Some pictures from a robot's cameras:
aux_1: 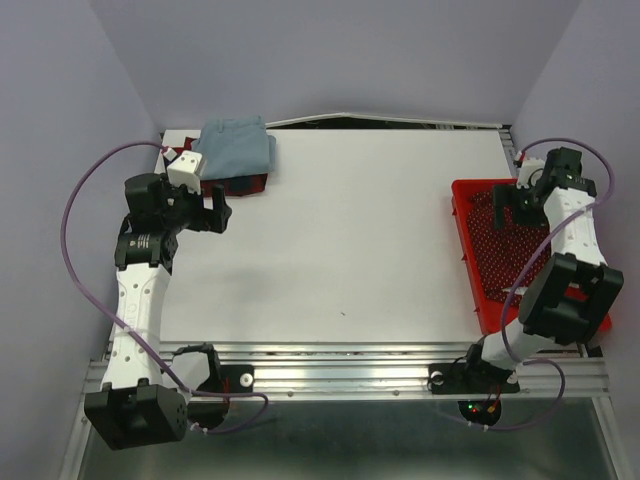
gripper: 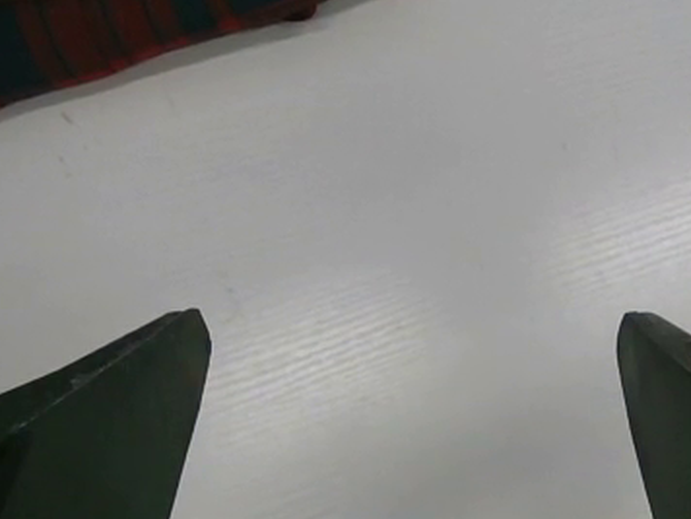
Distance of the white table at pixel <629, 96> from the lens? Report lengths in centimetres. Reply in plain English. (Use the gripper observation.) Looks like 39.6 centimetres.
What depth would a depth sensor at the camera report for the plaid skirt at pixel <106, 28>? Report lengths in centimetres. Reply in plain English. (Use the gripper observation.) 38.3 centimetres.
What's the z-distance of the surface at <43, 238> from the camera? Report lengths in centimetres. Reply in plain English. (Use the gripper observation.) Depth: 40.2 centimetres.
